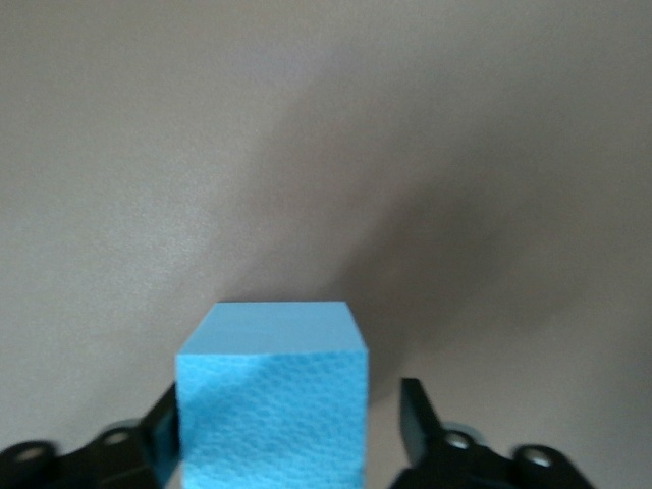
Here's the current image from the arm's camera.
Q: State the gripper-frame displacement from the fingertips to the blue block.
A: left: 0.7 centimetres, up: 2.6 centimetres and back: 4.0 centimetres
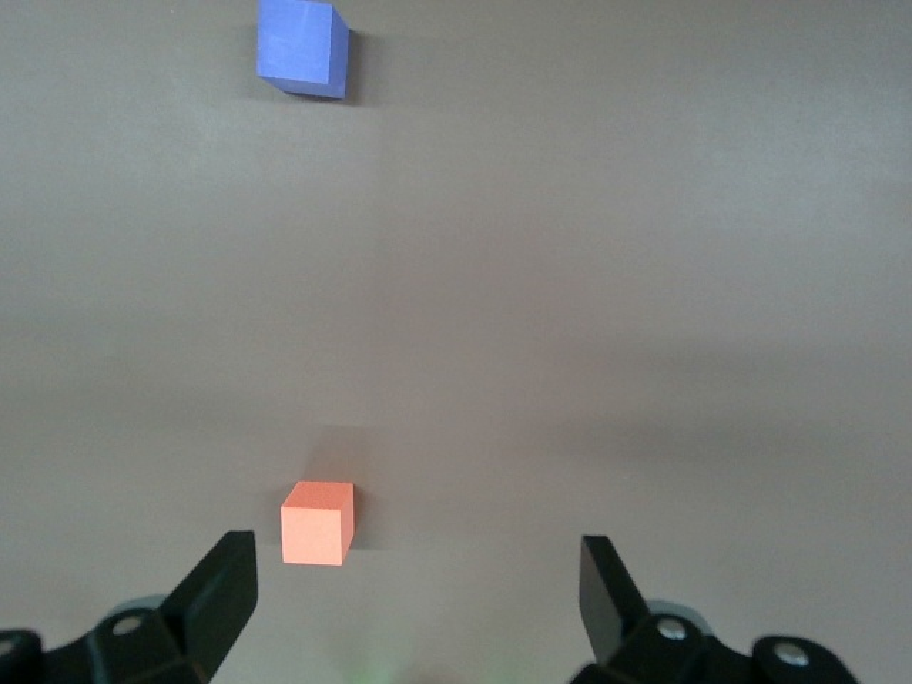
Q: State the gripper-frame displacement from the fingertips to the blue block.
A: left: 11.4 centimetres, up: 26.6 centimetres and forward: 31.6 centimetres
